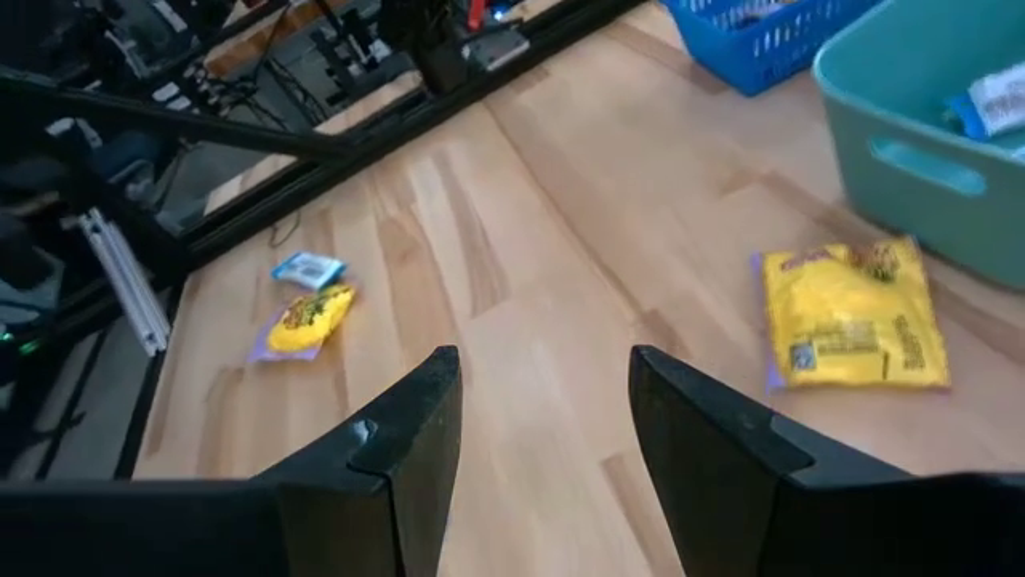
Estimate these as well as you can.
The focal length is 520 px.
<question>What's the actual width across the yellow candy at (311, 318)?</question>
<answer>Approximately 0.068 metres.</answer>
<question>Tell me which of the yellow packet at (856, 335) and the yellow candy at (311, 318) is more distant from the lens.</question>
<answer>The yellow candy.</answer>
